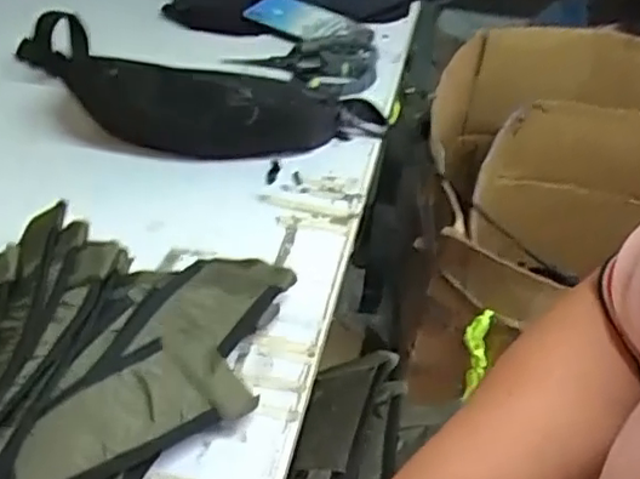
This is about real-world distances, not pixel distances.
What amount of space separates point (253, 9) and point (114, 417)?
0.659 metres

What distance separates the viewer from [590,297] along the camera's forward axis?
1.335 feet

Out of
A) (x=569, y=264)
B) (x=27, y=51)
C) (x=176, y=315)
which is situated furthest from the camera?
(x=569, y=264)

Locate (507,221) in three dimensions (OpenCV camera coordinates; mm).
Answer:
(335, -33, 1311)

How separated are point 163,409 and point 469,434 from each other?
0.691 feet

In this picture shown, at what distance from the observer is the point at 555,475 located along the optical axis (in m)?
0.356

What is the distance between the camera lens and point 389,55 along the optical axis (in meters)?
0.888

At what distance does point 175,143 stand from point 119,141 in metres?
0.059

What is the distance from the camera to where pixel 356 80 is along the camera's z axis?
0.844 metres

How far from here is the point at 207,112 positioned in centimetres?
69.9

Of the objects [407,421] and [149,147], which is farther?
[149,147]

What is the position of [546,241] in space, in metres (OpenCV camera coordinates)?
(0.420, 0.005, 1.362)

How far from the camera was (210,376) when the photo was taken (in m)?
0.496

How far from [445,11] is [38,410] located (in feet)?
5.904

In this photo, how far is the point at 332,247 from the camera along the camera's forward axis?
2.110 ft

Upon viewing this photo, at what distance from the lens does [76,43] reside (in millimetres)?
758

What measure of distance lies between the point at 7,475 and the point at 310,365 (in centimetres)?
21.9

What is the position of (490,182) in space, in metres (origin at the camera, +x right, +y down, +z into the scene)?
(0.291, -0.097, 1.251)

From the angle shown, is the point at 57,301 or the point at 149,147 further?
the point at 149,147

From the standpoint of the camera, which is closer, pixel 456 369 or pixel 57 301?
pixel 57 301

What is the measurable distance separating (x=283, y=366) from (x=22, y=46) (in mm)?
535

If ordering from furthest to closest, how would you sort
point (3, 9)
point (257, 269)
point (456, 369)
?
point (456, 369)
point (3, 9)
point (257, 269)

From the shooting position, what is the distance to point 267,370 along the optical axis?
542 millimetres
